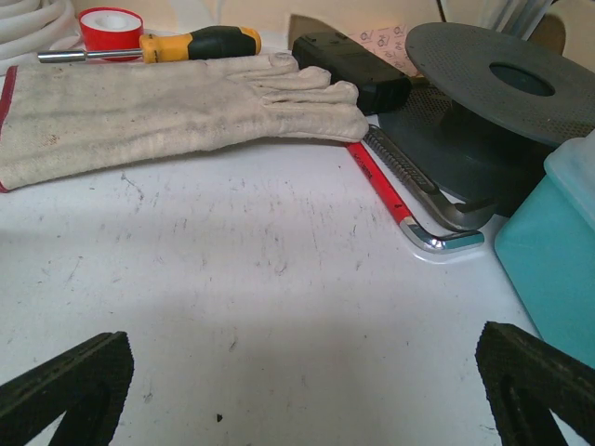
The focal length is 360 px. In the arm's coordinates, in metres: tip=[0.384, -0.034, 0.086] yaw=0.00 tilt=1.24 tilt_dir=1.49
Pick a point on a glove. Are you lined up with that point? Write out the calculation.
Glove: pixel (77, 118)
Going straight down, the gripper lands at: (260, 423)
Offset right in the picture ≈ -0.132 m
Offset up in the picture ≈ 0.159 m
Picture right, in the arm's axes = (cos(yaw), sin(yaw)) = (cos(0.00), sin(0.00)) = (1.000, 0.000)
Picture up, in the arm's axes = (-sin(yaw), cos(yaw)) = (0.000, 1.000)
Move = offset right * picture right + offset up * picture up = -0.132 * (1.000, 0.000) + 0.159 * (0.000, 1.000) = (-0.132, 0.159) m
New position = tip + move = (0.384, -0.034) + (-0.132, 0.159) = (0.252, 0.125) m
Distance to move = sqrt((-0.132)^2 + 0.159^2) = 0.207 m
Lined up (within 0.02 m)? 0.207 >= 0.02, so no
